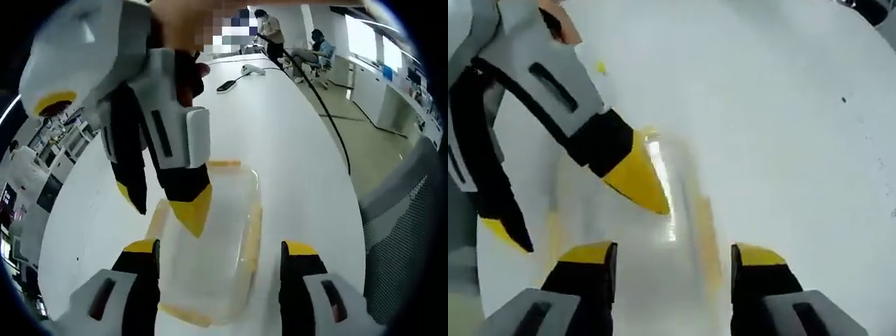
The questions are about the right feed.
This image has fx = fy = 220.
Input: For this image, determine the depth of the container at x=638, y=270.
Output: 0.196 metres
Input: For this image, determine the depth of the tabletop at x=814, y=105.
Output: 0.271 metres
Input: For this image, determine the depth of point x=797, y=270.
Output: 0.189 metres
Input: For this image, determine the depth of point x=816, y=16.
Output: 0.399 metres
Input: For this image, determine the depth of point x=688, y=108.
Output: 0.267 metres
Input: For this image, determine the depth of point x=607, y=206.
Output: 0.222 metres
